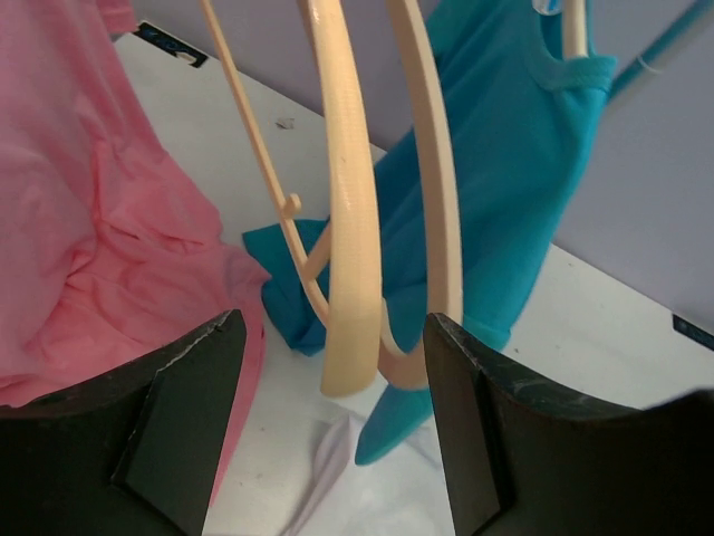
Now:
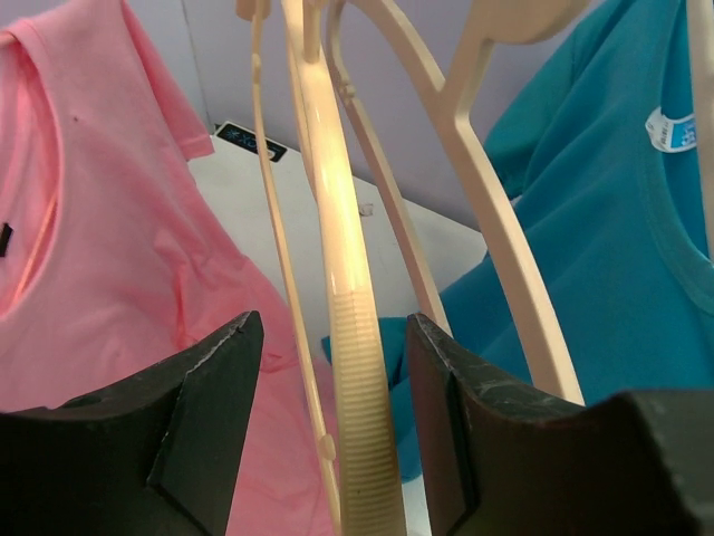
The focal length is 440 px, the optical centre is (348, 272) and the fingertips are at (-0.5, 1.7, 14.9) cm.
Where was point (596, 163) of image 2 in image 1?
[493, 41]
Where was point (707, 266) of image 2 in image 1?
[559, 62]
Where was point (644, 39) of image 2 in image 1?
out of view
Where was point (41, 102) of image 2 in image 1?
out of view
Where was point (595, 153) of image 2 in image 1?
[493, 34]
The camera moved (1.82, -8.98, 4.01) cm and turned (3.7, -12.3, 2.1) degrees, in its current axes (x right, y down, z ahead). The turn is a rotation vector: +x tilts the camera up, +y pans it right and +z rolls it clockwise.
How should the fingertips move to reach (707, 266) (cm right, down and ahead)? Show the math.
In image 1: (559, 62)
Lens distortion: small
With the camera's turn undone = (559, 62) rotated by (-3.7, 12.3, -2.1) degrees = (673, 60)
Shift in y = 60 - 266 = -206 px
Pixels from centre = 60 - 272 = -212 px
Depth = (focal length × move down - pixels from centre × move ahead) / shift = (440 × (-8.98) - (-212) × 4.01) / (-206) = (-3951.2 - (-850.12)) / (-206) = -3101.08 / (-206) = 15.1 cm
Right of the camera ≈ 12.5 cm
Down from the camera ≈ -0.2 cm
From the fingertips = (right, down, depth) - fingertips = (12.5, -0.2, 15.1) - (-0.5, 1.7, 14.9) = (13.0, -1.9, 0.2) cm
Would the fingertips close on that exact spot? no
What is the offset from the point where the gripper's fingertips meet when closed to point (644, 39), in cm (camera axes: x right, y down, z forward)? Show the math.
In image 1: out of view, so can't triangulate
Depth by eye ≈ 25.0 cm
Right of the camera ≈ 17.1 cm
Down from the camera ≈ -13.4 cm
From the fingertips = (right, down, depth) - fingertips = (17.1, -13.4, 25.0) - (-0.5, 1.7, 14.9) = (17.6, -15.1, 10.1) cm
Would the fingertips close on that exact spot? no
